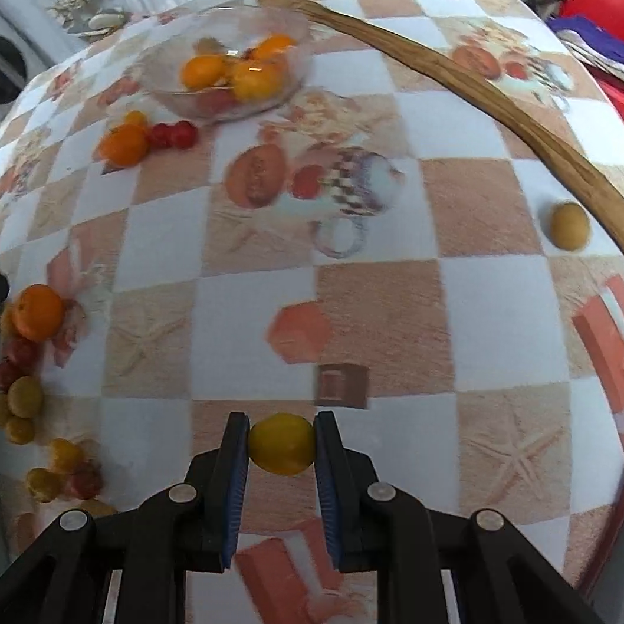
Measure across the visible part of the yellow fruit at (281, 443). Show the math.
Real size ≈ 1.9 cm
Opposite edges: (281, 413), (281, 475)
Apparent size = 475 - 413 = 62 px
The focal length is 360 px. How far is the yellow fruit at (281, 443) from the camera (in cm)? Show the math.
Depth = focal length × real size / apparent size = 360 × 1.9 / 62 = 11.0 cm
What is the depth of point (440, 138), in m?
0.183
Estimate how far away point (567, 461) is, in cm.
12.3
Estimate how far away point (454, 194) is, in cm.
17.2
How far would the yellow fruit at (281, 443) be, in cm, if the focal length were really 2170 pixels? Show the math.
Depth = focal length × real size / apparent size = 2170 × 1.9 / 62 = 66.5 cm
